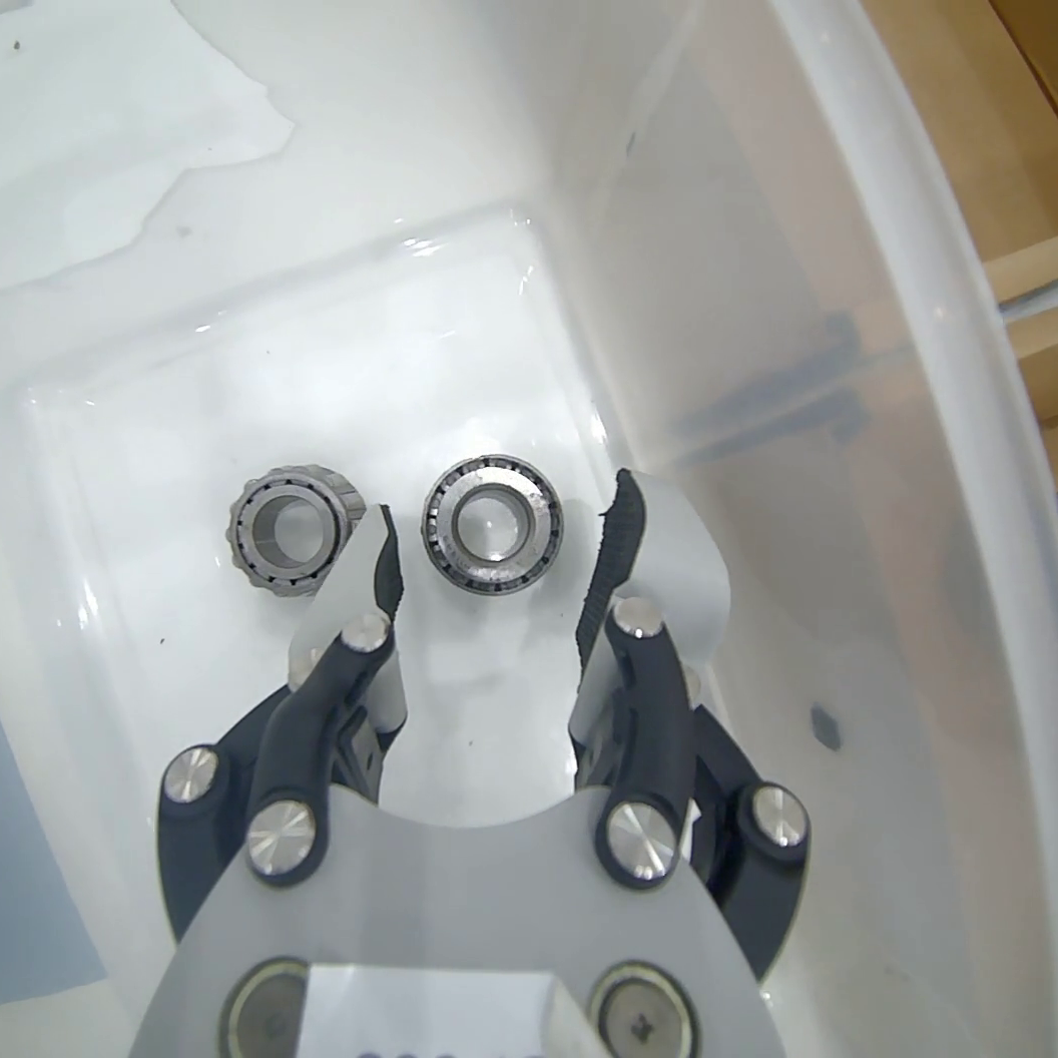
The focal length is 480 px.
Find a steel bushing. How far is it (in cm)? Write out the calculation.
Location: (296, 516)
Edge pixels: (252, 583), (323, 467)
Apparent span = sqrt((323 - 252)^2 + (583 - 467)^2) = 136 px
True span: about 3.6 cm
Depth = focal length * true span / apparent span = 480 * 3.6 / 136 = 12.7 cm
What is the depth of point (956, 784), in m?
0.07
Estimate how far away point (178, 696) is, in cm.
14.2
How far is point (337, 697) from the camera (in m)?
0.07
